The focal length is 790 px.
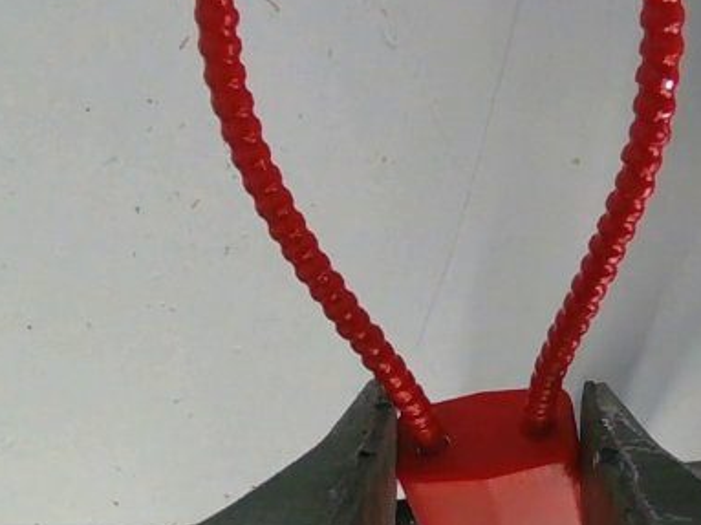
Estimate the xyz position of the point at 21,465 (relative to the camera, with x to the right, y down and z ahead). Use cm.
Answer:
(-13.0, 8.3, 34.4)

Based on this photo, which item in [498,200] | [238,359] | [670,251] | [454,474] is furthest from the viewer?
[670,251]

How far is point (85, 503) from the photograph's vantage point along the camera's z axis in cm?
36.4

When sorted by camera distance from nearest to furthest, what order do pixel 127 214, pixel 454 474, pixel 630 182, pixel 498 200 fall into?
pixel 630 182, pixel 454 474, pixel 127 214, pixel 498 200

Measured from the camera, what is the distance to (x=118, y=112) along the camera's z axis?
310mm

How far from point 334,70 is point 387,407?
23.9 cm

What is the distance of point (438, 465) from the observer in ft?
0.439

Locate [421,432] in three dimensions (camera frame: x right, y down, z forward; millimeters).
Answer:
(12, 29, 132)

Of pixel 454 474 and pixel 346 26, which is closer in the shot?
pixel 454 474

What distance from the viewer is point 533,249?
437mm

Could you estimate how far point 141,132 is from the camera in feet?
1.039

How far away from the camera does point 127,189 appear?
1.057 feet

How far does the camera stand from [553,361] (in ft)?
0.394

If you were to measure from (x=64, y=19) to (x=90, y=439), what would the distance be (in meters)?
0.169

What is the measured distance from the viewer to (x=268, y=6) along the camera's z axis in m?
0.320

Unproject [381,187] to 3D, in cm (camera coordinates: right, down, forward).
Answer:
(1.6, -3.5, 37.5)

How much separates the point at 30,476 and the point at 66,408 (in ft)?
0.105

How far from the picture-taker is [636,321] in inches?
19.95

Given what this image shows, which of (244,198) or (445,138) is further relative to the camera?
(445,138)

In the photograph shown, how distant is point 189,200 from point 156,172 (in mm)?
17

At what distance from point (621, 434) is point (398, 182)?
10.95 inches

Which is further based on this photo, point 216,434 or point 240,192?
point 216,434

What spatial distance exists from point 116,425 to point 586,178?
0.271 m
